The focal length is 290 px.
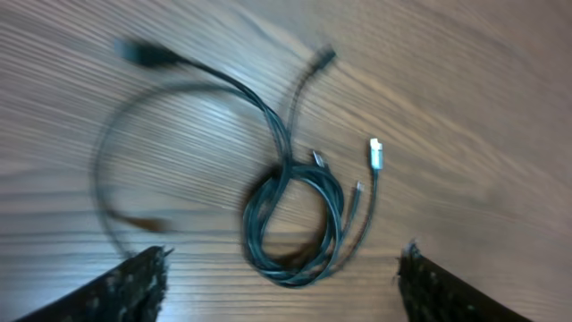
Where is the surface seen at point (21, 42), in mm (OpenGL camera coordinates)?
(-171, 77, -186)

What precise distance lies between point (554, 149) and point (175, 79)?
0.535 metres

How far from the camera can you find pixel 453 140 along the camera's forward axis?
1.142ft

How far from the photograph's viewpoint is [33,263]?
20.5cm

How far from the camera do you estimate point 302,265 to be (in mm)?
290

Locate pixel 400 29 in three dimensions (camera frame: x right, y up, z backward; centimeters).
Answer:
(11.6, 13.5, -29.6)

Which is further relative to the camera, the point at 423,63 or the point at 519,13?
the point at 519,13

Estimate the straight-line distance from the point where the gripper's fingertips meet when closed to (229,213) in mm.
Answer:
168

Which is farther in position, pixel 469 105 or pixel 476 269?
pixel 476 269

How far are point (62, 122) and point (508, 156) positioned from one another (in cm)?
49.9

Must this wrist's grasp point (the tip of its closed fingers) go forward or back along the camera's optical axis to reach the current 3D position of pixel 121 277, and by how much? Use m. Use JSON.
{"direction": "back", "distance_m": 0.024}

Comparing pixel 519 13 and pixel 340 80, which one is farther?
pixel 519 13

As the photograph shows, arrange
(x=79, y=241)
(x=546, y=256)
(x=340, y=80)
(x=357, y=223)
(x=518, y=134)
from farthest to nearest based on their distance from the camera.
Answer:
(x=546, y=256) > (x=518, y=134) > (x=357, y=223) > (x=340, y=80) > (x=79, y=241)

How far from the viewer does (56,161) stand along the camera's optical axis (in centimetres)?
20.2

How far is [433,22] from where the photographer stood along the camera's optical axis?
31.0 centimetres

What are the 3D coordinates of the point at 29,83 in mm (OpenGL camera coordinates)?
(-170, 52, -190)

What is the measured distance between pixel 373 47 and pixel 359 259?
8.79 inches

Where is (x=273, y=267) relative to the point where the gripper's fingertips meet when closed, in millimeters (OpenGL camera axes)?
(-12, -66, -178)

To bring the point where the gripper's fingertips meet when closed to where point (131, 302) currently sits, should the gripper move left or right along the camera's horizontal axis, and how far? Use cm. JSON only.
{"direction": "left", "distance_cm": 4.1}

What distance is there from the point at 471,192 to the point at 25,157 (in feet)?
1.498

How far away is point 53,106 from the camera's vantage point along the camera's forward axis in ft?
0.644

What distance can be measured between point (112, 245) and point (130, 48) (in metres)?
0.149

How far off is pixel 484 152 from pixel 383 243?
186mm

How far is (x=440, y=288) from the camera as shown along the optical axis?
73 millimetres

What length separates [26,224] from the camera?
20.0 cm

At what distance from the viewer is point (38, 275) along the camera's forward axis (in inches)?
8.17

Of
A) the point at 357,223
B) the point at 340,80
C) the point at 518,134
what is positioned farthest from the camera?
the point at 518,134
